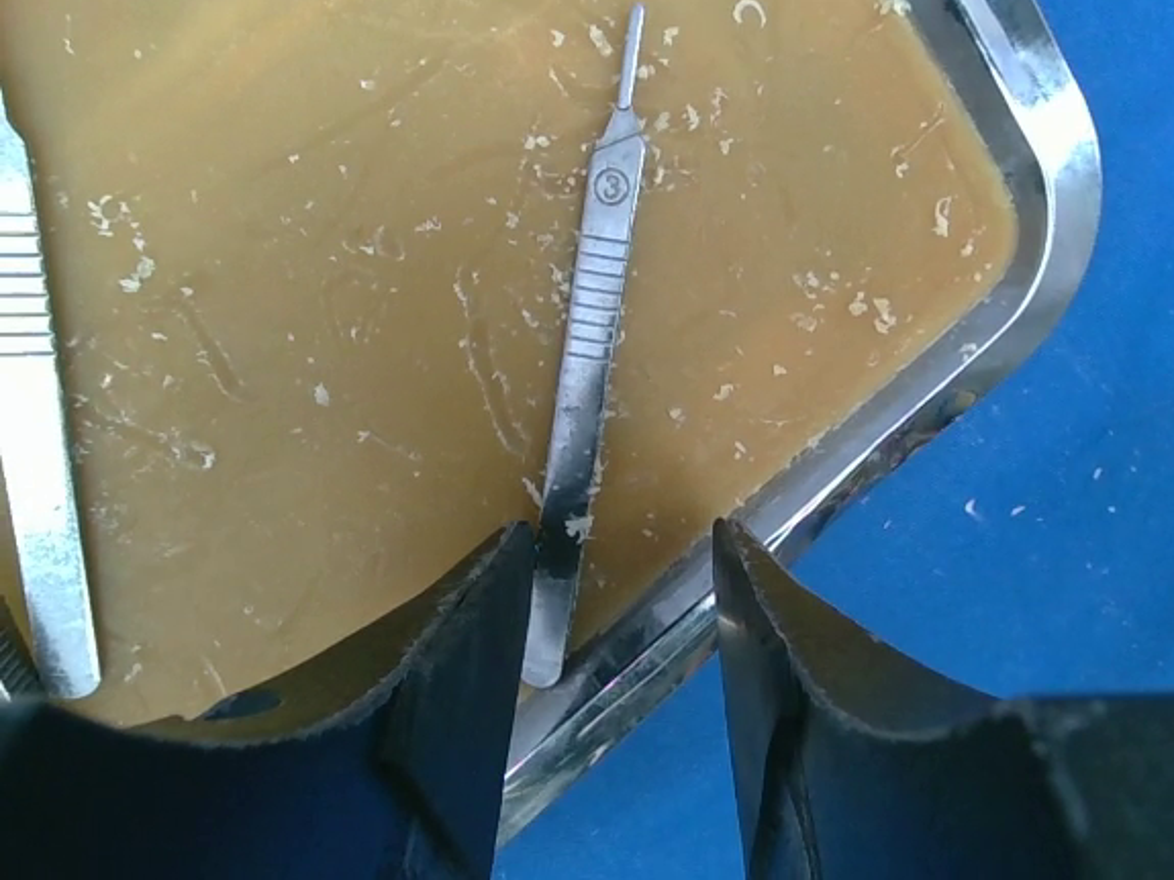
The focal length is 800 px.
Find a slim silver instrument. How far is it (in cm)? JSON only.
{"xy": [619, 154], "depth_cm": 13.9}
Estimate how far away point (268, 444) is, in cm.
13.7
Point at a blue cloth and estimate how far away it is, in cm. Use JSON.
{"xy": [1146, 440], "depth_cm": 18.7}
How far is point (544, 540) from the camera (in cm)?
15.2
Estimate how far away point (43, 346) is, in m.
0.12
